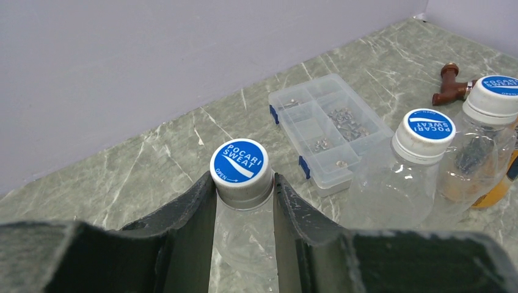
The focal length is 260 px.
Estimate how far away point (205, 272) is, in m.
0.108
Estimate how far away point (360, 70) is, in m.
0.542
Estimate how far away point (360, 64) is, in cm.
55.4
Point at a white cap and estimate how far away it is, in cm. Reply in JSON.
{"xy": [423, 137], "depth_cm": 15.5}
